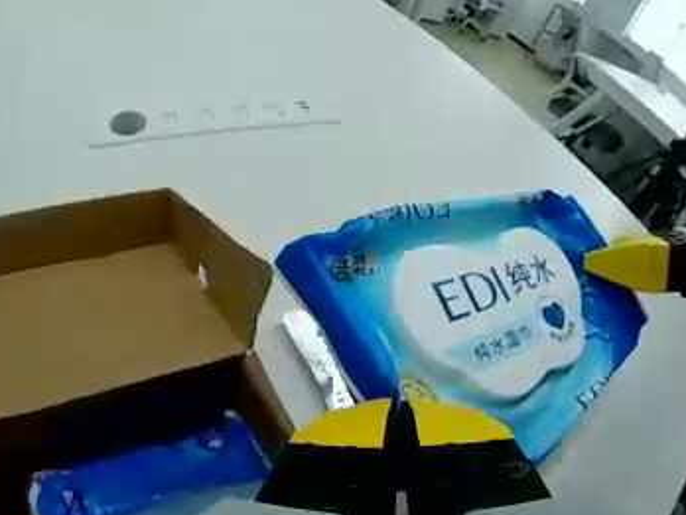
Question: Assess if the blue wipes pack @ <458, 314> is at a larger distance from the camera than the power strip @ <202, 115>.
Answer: No.

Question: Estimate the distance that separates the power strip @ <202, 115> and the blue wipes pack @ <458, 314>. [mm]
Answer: 370

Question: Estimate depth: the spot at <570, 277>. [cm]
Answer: 18.7

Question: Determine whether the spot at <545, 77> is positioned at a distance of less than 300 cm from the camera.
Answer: No.

